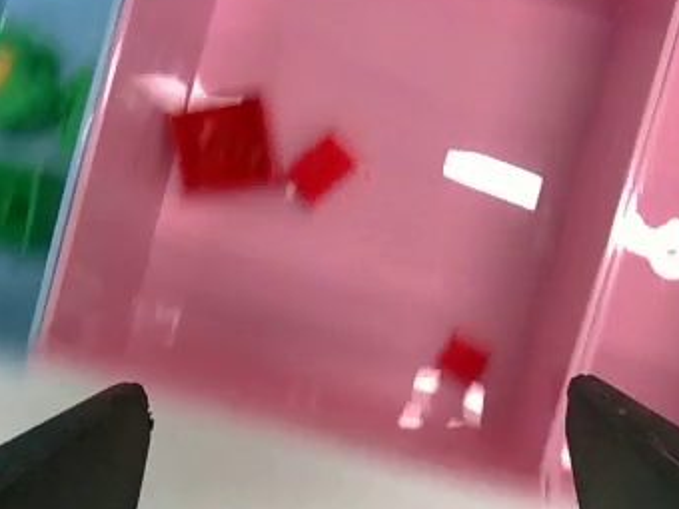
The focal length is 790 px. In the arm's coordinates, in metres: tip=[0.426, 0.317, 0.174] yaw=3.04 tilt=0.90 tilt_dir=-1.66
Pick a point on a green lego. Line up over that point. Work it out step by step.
Green lego: pixel (4, 204)
Where the gripper would land: (376, 358)
Error right in the picture ~ -0.126 m
Error up in the picture ~ 0.054 m
Picture right, in the arm's axes = (cos(yaw), sin(yaw)) = (cos(3.04), sin(3.04)) = (-0.995, 0.101)
Picture up, in the arm's axes = (-sin(yaw), cos(yaw)) = (-0.101, -0.995)
Move = error right * picture right + error up * picture up = -0.126 * (-0.995, 0.101) + 0.054 * (-0.101, -0.995) = (0.120, -0.066) m
New position = tip + move = (0.426, 0.317) + (0.120, -0.066) = (0.546, 0.251) m
Distance to move = sqrt(0.120**2 + (-0.066)**2) = 0.137 m
Lined up before moving (within 0.02 m)? 0.137 >= 0.02, so no
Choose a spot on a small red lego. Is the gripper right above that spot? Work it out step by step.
Small red lego: pixel (222, 140)
Where the gripper would land: (376, 358)
Error right in the picture ~ -0.051 m
Error up in the picture ~ 0.074 m
Picture right, in the arm's axes = (cos(yaw), sin(yaw)) = (cos(3.04), sin(3.04)) = (-0.995, 0.101)
Picture up, in the arm's axes = (-sin(yaw), cos(yaw)) = (-0.101, -0.995)
Move = error right * picture right + error up * picture up = -0.051 * (-0.995, 0.101) + 0.074 * (-0.101, -0.995) = (0.043, -0.079) m
New position = tip + move = (0.426, 0.317) + (0.043, -0.079) = (0.469, 0.238) m
Distance to move = sqrt(0.043**2 + (-0.079)**2) = 0.090 m
Lined up (within 0.02 m)? 0.090 >= 0.02, so no
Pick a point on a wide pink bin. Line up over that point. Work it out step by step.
Wide pink bin: pixel (444, 14)
Where the gripper would land: (376, 358)
Error right in the picture ~ 0.025 m
Error up in the picture ~ 0.123 m
Picture right, in the arm's axes = (cos(yaw), sin(yaw)) = (cos(3.04), sin(3.04)) = (-0.995, 0.101)
Picture up, in the arm's axes = (-sin(yaw), cos(yaw)) = (-0.101, -0.995)
Move = error right * picture right + error up * picture up = 0.025 * (-0.995, 0.101) + 0.123 * (-0.101, -0.995) = (-0.037, -0.120) m
New position = tip + move = (0.426, 0.317) + (-0.037, -0.120) = (0.389, 0.197) m
Distance to move = sqrt((-0.037)**2 + (-0.120)**2) = 0.126 m
Lined up before moving (within 0.02 m)? 0.126 >= 0.02, so no
